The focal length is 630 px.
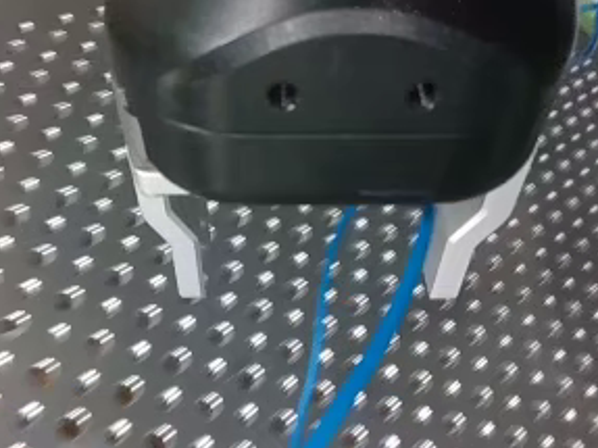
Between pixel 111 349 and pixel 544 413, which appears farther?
pixel 544 413

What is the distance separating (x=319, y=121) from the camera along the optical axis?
0.270 ft

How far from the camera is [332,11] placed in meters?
0.07

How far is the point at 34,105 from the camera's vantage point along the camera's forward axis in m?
0.27

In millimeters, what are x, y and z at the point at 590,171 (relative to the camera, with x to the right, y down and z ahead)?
(172, -30, 385)

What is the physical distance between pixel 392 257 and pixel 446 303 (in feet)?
0.10

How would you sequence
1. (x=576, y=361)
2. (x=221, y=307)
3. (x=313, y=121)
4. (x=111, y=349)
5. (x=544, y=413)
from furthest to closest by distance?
(x=576, y=361) > (x=544, y=413) > (x=221, y=307) > (x=111, y=349) > (x=313, y=121)

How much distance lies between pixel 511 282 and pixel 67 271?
20.4 centimetres

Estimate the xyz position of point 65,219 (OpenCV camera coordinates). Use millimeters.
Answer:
(-89, -2, 239)

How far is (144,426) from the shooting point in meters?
0.21

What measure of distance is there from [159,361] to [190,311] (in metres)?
0.02

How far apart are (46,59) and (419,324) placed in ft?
0.66

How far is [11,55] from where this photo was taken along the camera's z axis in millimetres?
276

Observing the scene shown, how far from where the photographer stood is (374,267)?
0.28 metres

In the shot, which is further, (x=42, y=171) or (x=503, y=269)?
(x=503, y=269)

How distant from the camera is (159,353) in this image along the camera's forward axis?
22.3 cm

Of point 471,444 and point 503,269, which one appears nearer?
point 471,444

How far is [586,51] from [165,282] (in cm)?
37.0

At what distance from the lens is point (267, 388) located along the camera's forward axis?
0.23m

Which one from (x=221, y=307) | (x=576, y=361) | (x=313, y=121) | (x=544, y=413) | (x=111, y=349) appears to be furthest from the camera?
(x=576, y=361)

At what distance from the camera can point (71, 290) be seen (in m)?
0.22

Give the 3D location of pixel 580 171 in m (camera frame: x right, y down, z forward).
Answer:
(0.164, -0.030, 0.382)

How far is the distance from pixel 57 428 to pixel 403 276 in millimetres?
158
